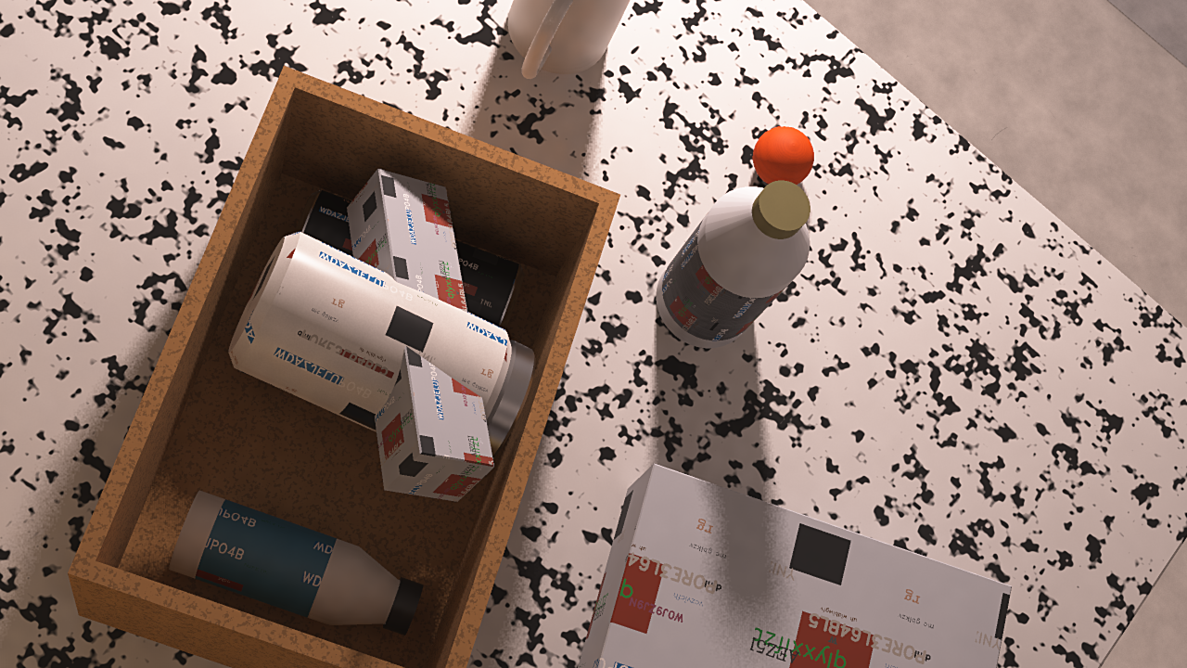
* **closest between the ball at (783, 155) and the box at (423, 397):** box
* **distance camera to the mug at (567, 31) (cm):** 108
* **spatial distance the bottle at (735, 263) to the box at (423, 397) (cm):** 21
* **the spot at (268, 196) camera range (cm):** 104
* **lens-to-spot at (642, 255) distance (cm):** 111
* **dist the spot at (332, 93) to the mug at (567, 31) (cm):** 18
